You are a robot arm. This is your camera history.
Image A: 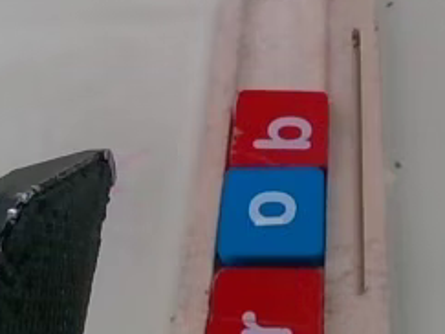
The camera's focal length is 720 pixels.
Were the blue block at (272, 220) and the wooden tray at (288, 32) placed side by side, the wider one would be the wooden tray.
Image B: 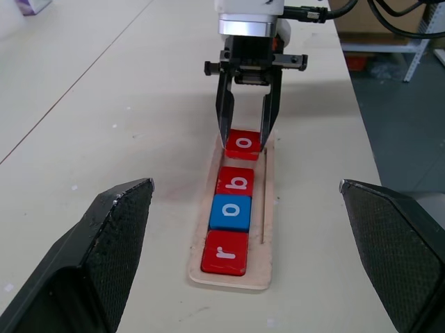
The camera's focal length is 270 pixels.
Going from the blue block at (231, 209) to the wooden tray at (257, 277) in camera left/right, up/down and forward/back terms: 1.7 centimetres to the right, 4.2 centimetres down and 3.3 centimetres back.
